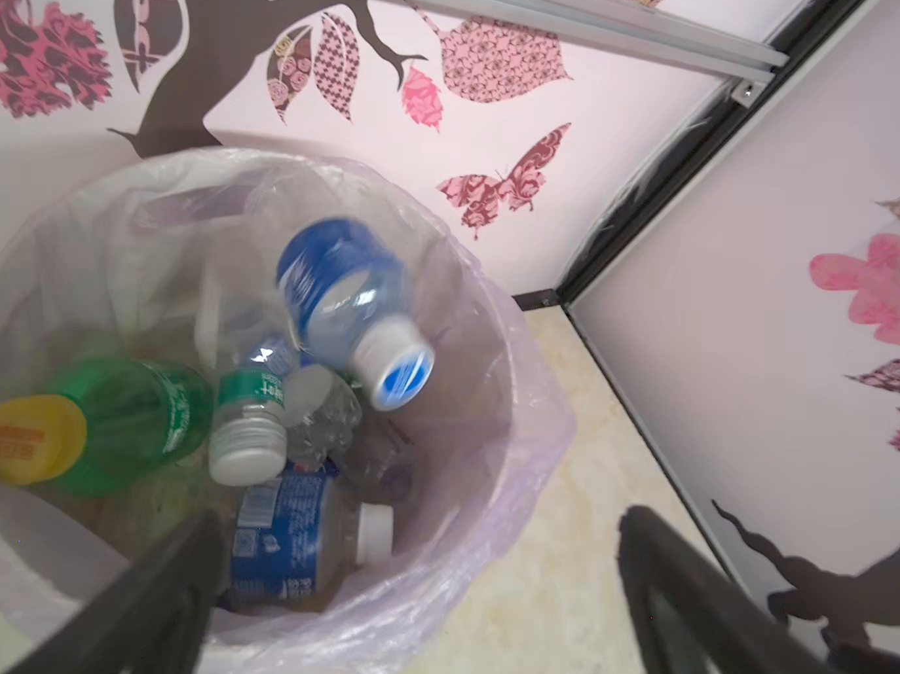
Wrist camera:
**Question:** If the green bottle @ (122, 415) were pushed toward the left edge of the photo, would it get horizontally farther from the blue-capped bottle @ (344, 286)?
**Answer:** yes

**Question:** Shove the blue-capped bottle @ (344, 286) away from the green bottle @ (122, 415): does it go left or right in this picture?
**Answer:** right

